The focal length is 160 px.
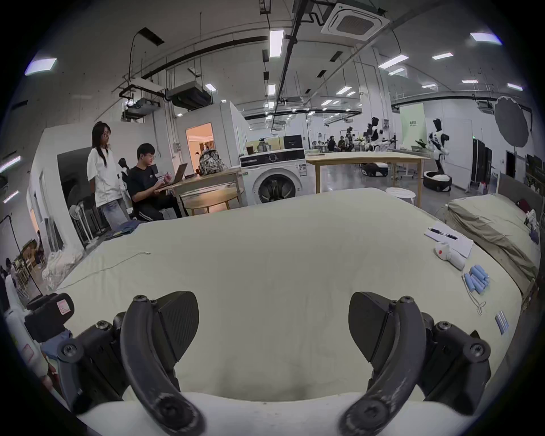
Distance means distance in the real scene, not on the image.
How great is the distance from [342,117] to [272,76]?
4021 millimetres

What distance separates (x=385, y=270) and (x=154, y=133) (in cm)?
709.0

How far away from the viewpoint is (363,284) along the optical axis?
33.3 cm

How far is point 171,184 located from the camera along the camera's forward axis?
147.7cm

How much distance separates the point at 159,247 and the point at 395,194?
5.648 feet

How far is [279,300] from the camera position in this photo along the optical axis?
344 mm

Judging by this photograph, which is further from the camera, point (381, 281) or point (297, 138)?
point (297, 138)

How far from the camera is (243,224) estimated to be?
73.3cm

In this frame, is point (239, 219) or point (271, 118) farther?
point (271, 118)

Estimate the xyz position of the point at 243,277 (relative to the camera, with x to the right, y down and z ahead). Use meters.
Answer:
(-0.081, 0.167, 0.427)

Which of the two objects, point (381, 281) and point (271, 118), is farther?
point (271, 118)

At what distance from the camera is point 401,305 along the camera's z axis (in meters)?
0.06

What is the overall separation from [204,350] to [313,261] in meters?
0.36

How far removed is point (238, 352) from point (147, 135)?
22.886ft

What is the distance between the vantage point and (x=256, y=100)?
6669 mm

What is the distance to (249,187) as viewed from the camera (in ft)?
4.78

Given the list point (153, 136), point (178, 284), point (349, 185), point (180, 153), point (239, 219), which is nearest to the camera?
point (178, 284)

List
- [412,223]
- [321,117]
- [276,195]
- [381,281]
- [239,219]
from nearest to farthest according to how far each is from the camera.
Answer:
[381,281] → [412,223] → [239,219] → [276,195] → [321,117]

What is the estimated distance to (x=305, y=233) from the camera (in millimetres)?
593

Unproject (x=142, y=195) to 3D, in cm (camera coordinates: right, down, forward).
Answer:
(-139.3, -24.6, 135.8)

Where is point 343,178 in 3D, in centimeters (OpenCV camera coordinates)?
(200.8, -113.6, 422.8)

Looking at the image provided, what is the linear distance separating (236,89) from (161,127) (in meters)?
4.20

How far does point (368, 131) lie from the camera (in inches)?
137.01
